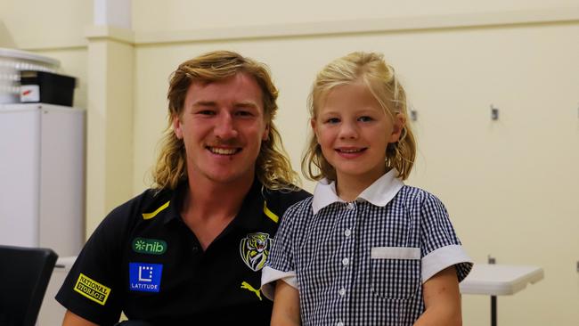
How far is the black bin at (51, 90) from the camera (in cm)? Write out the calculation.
Edges: (18, 85), (74, 90)
Actual size ≈ 33.3 cm
Apparent size = sqrt((74 - 18)^2 + (90 - 85)^2) = 56 px
Focal length ≈ 850 px
Depth = focal length * actual size / apparent size = 850 * 33.3 / 56 = 505.4 cm
